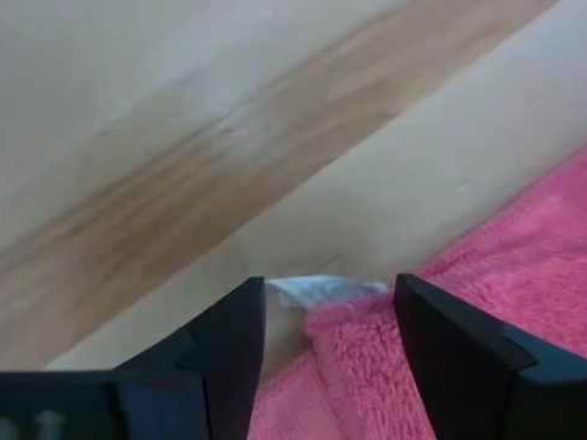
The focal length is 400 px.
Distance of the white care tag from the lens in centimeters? 11.3 centimetres
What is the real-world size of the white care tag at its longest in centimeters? 3.1 centimetres
